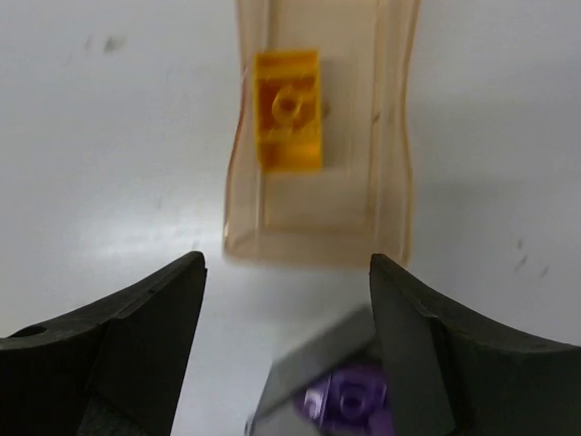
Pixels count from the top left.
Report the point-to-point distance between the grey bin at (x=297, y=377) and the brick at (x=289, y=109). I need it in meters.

0.153m

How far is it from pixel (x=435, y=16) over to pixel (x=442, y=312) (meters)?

0.192m

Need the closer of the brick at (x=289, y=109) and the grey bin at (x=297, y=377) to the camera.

the brick

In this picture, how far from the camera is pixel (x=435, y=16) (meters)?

0.217m

